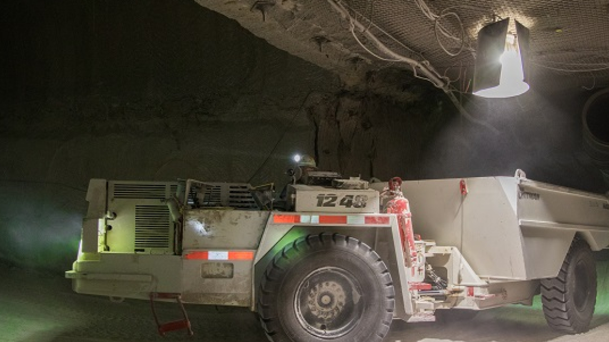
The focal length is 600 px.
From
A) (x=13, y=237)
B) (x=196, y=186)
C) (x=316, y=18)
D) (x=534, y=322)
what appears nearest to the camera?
(x=196, y=186)

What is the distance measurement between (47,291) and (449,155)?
24.0ft

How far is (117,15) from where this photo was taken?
10692 mm

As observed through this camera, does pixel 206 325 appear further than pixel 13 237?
No

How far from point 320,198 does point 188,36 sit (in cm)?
563

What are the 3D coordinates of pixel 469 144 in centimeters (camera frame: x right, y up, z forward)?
(309, 49, 1147)

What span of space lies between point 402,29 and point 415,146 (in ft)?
14.3

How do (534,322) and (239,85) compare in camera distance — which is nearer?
(534,322)

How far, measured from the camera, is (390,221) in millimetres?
5880

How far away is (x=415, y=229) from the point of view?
7.05 meters

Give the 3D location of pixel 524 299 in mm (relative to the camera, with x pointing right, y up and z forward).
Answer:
(2700, -1578, 7501)

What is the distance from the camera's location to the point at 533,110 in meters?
10.8

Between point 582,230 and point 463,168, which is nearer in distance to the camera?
point 582,230

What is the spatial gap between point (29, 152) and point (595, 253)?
33.2ft

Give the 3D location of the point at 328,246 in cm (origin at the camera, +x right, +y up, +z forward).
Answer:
(22, -70, 558)

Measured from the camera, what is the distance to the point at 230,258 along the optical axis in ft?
17.9

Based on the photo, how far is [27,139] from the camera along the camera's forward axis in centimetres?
1044

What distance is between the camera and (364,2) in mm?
6579

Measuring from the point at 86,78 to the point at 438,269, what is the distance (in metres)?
7.14

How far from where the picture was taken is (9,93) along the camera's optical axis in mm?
11008

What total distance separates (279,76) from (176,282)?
532cm

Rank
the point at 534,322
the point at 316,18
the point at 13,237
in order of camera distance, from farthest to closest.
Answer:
the point at 13,237
the point at 534,322
the point at 316,18

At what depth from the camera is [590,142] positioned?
9373 millimetres
